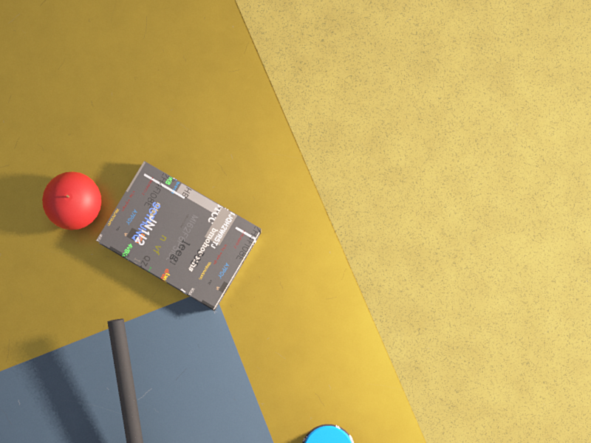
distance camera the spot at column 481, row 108 324 cm
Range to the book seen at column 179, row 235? 237 cm
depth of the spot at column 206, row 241 236 cm
